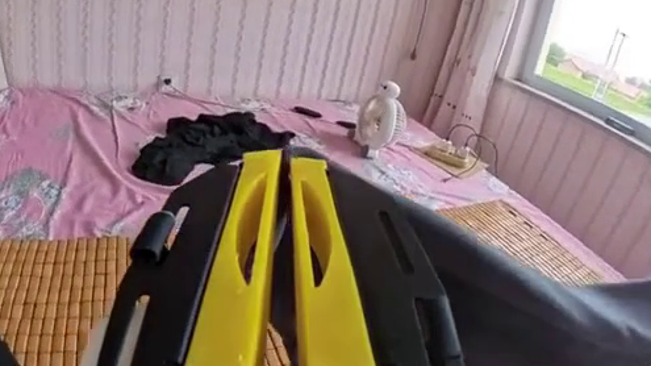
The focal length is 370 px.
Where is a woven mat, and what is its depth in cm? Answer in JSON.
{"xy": [51, 285], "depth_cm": 74.5}
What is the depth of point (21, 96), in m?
1.655
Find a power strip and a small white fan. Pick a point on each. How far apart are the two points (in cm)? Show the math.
Power strip: pixel (451, 153), depth ≈ 183.0 cm
Small white fan: pixel (380, 120), depth ≈ 167.3 cm
Difference in the image plane ≈ 45.3 cm
Depth difference = 183.0 - 167.3 = 15.7 cm
Straight-line distance = sqrt(difference in the image plane^2 + depth difference^2) = sqrt(45.3^2 + 15.7^2) = 47.9 cm
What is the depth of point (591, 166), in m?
1.716
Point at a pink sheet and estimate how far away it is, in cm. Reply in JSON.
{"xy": [38, 148], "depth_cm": 126.9}
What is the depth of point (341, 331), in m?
0.068
